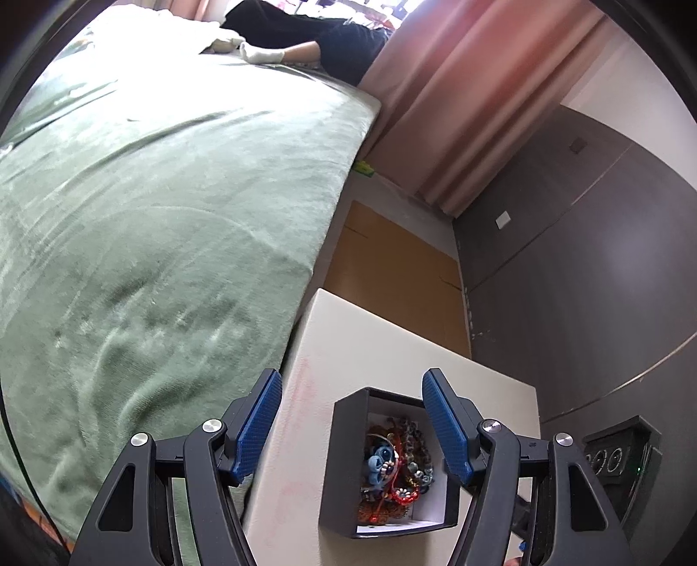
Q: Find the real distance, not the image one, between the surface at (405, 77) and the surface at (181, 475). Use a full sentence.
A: As the crow flies, the surface at (405, 77) to the surface at (181, 475) is 153.9 cm.
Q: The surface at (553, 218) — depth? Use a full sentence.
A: The depth of the surface at (553, 218) is 85.2 cm.
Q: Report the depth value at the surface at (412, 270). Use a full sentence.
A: Along the camera's viewing axis, the surface at (412, 270) is 116.0 cm out.
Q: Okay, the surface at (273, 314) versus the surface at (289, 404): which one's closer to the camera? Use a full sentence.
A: Comparing how far the surface at (273, 314) and the surface at (289, 404) are from the camera, the nearer is the surface at (289, 404).
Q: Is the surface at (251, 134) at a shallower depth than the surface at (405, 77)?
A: Yes
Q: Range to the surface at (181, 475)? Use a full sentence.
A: The surface at (181, 475) appears at a camera distance of 5.9 cm.
